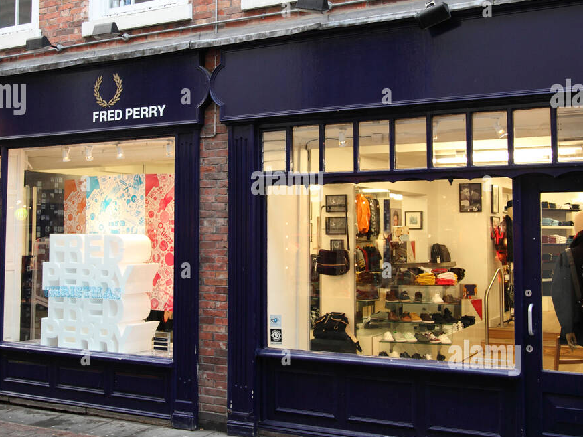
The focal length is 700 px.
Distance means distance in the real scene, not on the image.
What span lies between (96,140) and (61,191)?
99 cm

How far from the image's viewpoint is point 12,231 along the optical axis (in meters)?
9.14

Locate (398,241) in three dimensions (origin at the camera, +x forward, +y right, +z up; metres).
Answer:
(7.21, 1.10, -0.23)

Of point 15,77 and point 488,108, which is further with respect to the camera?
point 15,77

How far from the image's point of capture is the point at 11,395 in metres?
8.85

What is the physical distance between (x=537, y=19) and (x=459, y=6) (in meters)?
0.68

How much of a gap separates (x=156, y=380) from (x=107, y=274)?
4.74 ft

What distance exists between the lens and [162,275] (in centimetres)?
820

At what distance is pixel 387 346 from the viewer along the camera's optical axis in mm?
6960

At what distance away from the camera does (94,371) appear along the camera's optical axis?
8.27m

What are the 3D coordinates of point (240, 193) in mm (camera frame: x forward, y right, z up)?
(7367, -533, 259)

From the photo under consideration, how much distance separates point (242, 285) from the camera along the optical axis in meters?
7.32

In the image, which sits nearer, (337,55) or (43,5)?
(337,55)

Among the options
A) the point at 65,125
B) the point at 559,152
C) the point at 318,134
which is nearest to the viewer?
the point at 559,152

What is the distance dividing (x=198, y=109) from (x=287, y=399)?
3.19 metres

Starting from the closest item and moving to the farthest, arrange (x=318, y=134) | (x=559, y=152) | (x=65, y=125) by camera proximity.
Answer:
(x=559, y=152) → (x=318, y=134) → (x=65, y=125)

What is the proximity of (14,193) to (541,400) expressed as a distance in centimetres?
678

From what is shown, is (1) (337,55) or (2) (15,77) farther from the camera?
(2) (15,77)

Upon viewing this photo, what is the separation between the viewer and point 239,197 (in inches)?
290

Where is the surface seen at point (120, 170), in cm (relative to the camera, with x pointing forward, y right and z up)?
(847, -206, 57)

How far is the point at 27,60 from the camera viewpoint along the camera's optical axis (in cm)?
885

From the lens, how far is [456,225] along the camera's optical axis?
22.4ft

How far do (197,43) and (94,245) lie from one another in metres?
2.79
